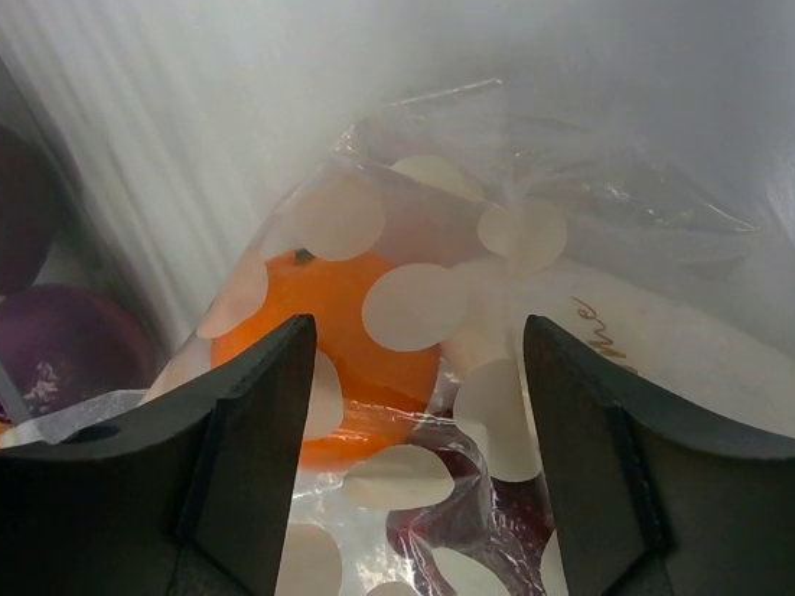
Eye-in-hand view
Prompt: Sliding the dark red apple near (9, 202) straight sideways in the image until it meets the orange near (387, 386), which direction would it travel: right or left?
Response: Right.

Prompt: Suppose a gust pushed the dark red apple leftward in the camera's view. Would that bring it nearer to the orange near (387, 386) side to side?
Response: No.

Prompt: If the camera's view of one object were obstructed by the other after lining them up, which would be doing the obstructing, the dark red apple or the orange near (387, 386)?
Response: The orange.

